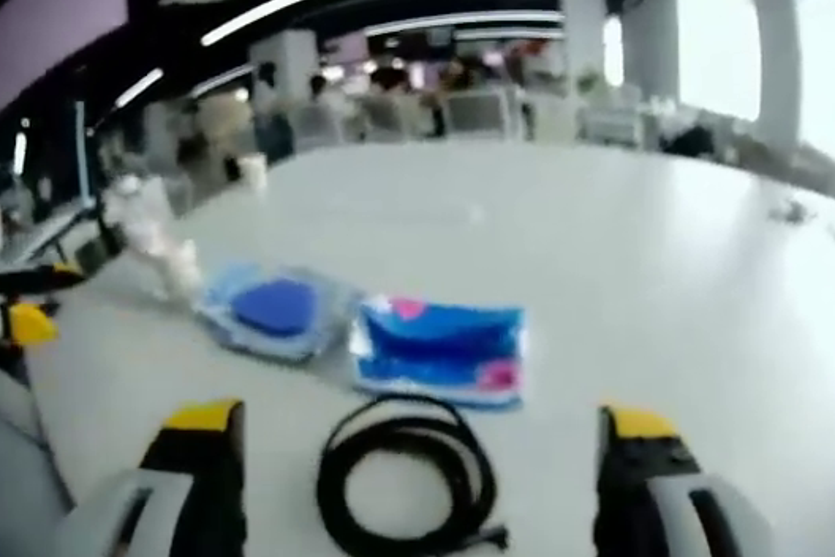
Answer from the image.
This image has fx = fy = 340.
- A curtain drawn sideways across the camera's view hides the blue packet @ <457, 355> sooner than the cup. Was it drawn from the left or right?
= right
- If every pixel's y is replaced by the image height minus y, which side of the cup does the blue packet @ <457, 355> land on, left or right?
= right
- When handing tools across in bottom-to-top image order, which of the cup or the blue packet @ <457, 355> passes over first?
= the blue packet
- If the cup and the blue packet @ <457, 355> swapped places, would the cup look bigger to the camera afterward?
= yes
